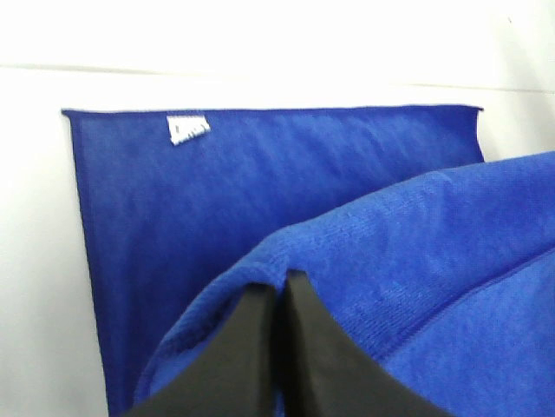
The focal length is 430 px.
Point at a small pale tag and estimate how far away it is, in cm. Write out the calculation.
Pixel: (186, 128)
Edges: (169, 131), (207, 123)
Size in pixels = sqrt((207 - 169)^2 + (131 - 123)^2) = 39 px
True size: about 2.6 cm
Depth = focal length * true size / size in pixels = 430 * 2.6 / 39 = 28.7 cm
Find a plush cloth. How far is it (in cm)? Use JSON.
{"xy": [172, 213], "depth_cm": 25.9}
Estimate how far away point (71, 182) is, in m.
0.247
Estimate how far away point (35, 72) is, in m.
0.264
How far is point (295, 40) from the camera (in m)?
0.363
